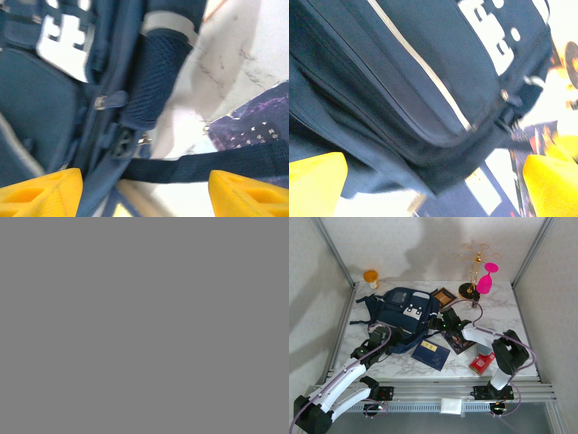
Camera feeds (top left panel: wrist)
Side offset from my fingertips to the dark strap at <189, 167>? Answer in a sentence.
It's 1.5 inches right.
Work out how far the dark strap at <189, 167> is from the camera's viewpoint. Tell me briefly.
5.9 inches or so.
